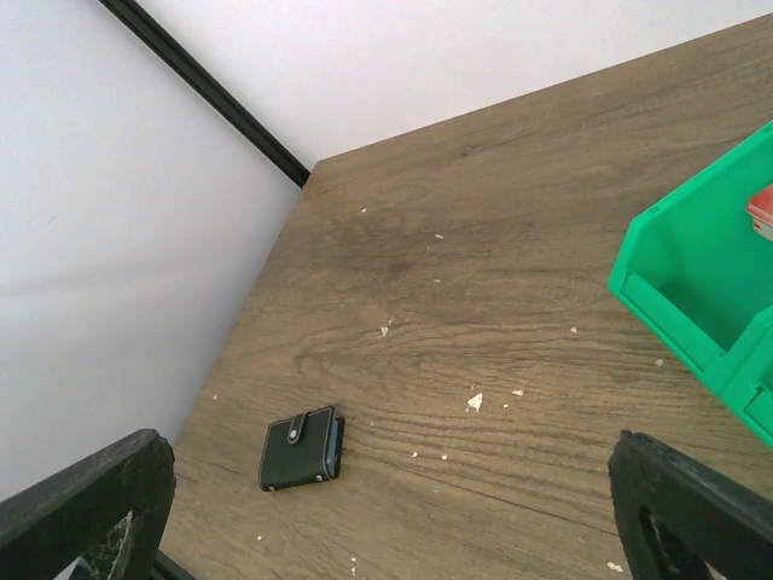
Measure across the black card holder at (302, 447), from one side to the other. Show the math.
Real size ≈ 7.9 cm
Edges: (294, 416), (307, 483)
Size in the image = √((307 - 294)² + (483 - 416)²) = 68 px
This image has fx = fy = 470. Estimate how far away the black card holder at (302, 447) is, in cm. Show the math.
Distance from the camera = focal length · real size / size in the image = 470 · 7.9 / 68 = 54.6 cm
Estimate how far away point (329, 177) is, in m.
0.886
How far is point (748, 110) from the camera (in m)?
0.433
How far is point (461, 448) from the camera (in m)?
0.427
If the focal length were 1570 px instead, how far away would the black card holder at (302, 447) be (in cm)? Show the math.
Distance from the camera = focal length · real size / size in the image = 1570 · 7.9 / 68 = 182.4 cm
